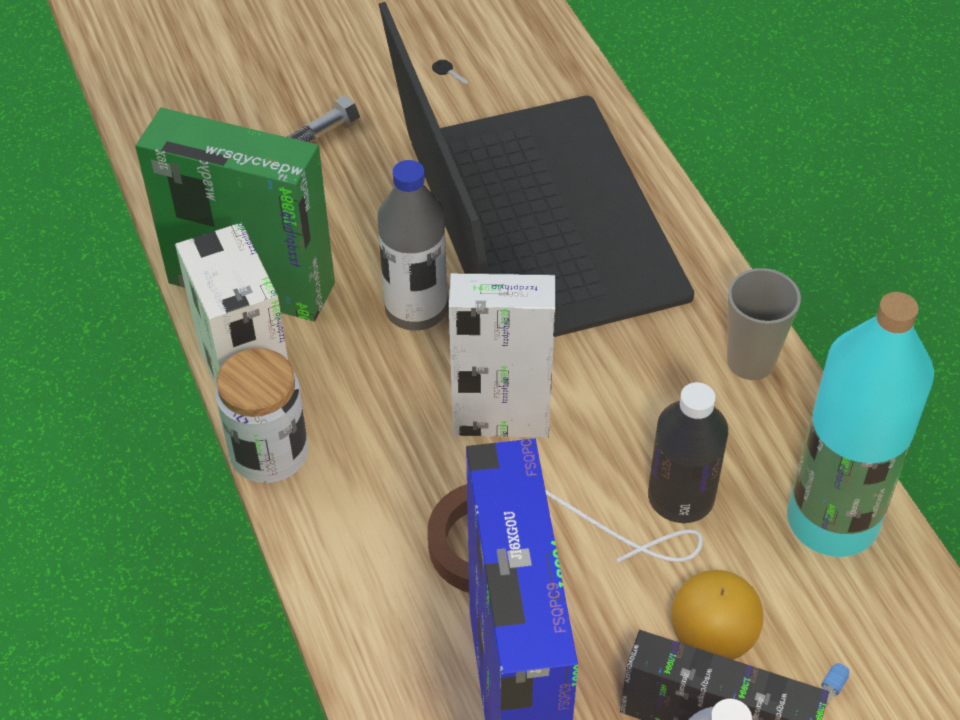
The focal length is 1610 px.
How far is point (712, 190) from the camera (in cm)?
301.0
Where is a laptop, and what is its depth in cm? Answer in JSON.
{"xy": [544, 203], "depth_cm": 176.1}
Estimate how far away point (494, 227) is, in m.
1.739
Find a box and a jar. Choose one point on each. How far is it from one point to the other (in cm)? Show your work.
Box: pixel (229, 296), depth ≈ 148.0 cm
Jar: pixel (262, 415), depth ≈ 146.6 cm
Difference across the image ≈ 11.4 cm
Depth difference = 148.0 - 146.6 = 1.4 cm
Total distance = √(difference across the image² + depth difference²) = √(11.4² + 1.4²) = 11.5 cm
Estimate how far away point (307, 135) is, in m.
1.816
